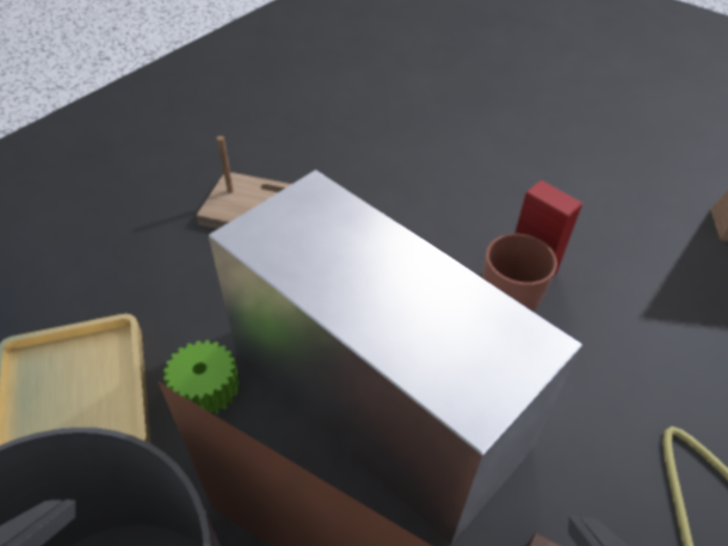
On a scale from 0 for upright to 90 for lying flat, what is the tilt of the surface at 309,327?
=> About 0°.
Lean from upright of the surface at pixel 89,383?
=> About 90°.
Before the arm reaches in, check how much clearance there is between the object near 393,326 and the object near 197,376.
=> About 10mm.
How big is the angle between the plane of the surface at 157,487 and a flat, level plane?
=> About 89°.
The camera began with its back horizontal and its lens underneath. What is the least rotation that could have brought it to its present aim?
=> About 42°.
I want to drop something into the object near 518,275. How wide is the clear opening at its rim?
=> About 43mm.
